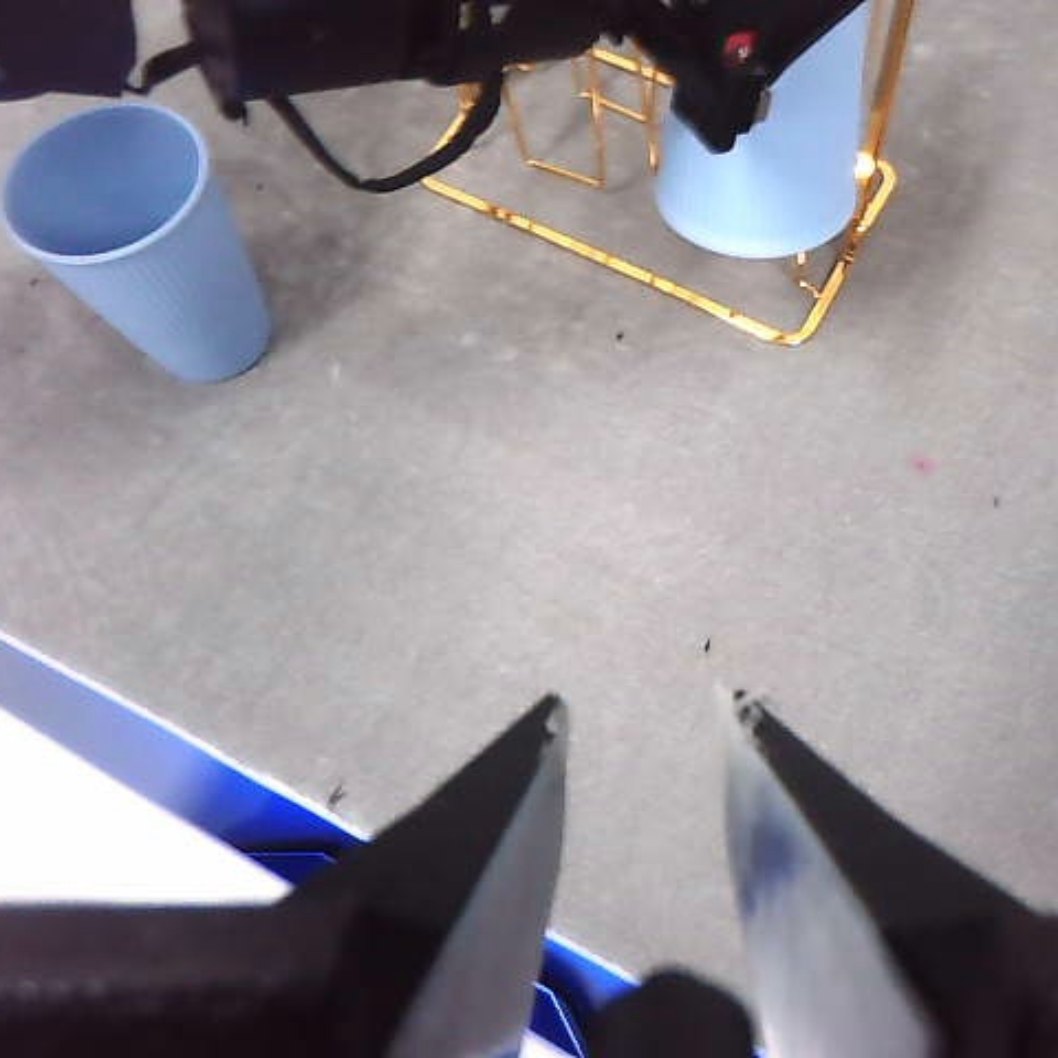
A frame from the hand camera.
How wide does the hand have to open to take the pale blue ribbed cup @ (115, 199)? Give it in millimetres.

74 mm.

